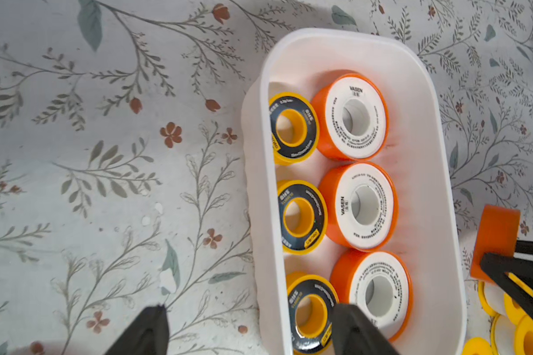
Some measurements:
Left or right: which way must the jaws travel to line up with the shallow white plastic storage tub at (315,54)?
Right.

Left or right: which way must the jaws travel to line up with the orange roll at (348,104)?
Right.

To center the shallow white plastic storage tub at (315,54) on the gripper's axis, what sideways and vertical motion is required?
4.5 cm right and 4.7 cm up.

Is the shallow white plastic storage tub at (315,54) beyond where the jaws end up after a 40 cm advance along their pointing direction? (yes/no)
No.

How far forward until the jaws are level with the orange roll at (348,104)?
18.2 cm.

